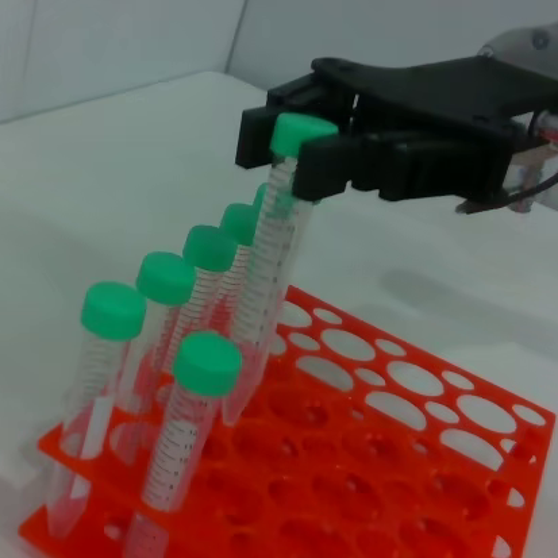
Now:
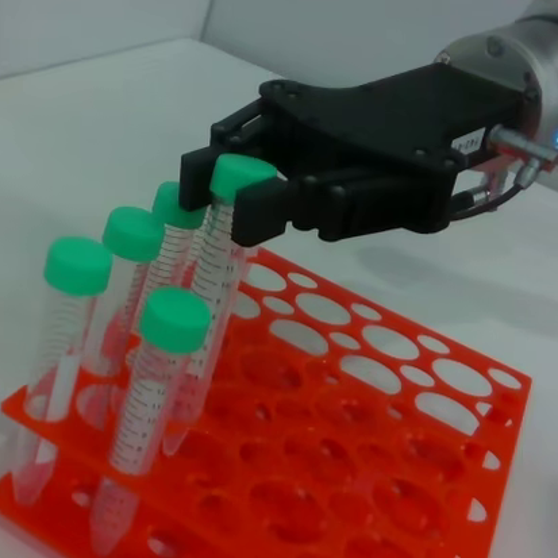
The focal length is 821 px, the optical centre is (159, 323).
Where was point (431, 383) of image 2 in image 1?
[456, 419]
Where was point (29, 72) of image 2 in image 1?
[59, 108]
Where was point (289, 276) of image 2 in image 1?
[315, 312]
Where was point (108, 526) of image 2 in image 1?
out of view
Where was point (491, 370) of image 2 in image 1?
[515, 407]
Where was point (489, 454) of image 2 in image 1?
[513, 491]
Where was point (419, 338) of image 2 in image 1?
[444, 374]
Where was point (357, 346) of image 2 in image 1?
[382, 382]
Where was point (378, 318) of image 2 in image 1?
[403, 353]
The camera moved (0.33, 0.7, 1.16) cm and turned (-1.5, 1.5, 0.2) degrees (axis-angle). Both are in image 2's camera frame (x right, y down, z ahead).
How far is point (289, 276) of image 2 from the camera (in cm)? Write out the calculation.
In image 1: (315, 312)
Lens distortion: small
With the camera's turn undone = (315, 312) rotated by (1.5, -1.5, -0.2) degrees = (293, 290)
Shift in y = 290 − 276 = 14 px
Pixels from centre = 290 − 323 = -33 px
Depth = (focal length × move down − pixels from centre × move ahead) / shift = (821 × 0.7 − (-33) × 1.16) / 14 = (574.7 − (-38.28)) / 14 = 612.98 / 14 = 43.8 cm
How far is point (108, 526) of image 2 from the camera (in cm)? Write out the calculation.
In image 1: out of view, so can't triangulate
Depth ≈ 29.5 cm
